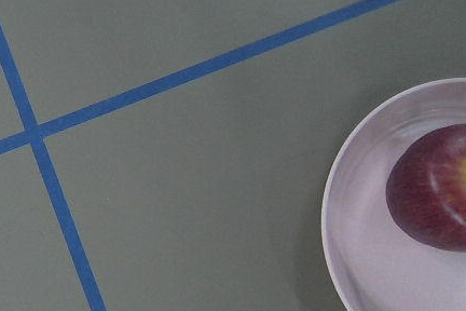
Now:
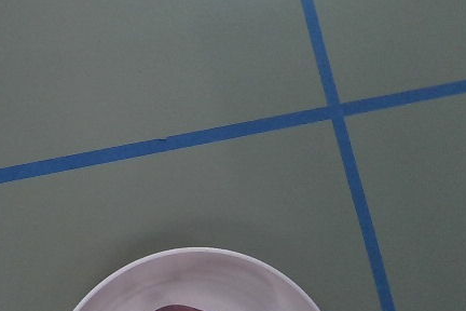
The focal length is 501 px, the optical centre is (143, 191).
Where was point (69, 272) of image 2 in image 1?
[314, 131]
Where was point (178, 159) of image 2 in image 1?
[393, 12]
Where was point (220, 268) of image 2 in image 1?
[463, 98]
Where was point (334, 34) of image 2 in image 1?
out of view
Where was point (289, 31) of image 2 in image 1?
out of view
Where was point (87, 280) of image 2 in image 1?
[332, 136]
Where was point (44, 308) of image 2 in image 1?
[298, 166]
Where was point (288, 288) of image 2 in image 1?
out of view
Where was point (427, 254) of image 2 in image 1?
out of view
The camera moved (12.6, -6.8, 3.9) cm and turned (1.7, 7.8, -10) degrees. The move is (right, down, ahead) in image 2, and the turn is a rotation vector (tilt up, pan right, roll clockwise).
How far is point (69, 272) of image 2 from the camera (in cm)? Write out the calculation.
Match in image 1: (314, 131)
Lens distortion: small
Corrected for the turn = (314, 131) rotated by (-1.7, -7.8, 10) degrees = (247, 171)
Parallax in x = 247 - 69 = 178 px
Pixels from centre = 247 - 143 = 104 px
Depth = (focal length * move right - pixels from centre * move ahead) / parallax = (501 * 12.6 - 104 * 3.9) / 178 = (6312.6 - 405.6) / 178 = 5907 / 178 = 33.2 cm
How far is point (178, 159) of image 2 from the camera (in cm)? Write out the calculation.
Match in image 1: (393, 12)
Lens distortion: small
Corrected for the turn = (393, 12) rotated by (-1.7, -7.8, 10) degrees = (335, 76)
Parallax in x = 335 - 178 = 157 px
Pixels from centre = 335 - 143 = 192 px
Depth = (focal length * move right - pixels from centre * move ahead) / parallax = (501 * 12.6 - 192 * 3.9) / 157 = (6312.6 - 748.8) / 157 = 5563.8 / 157 = 35.4 cm
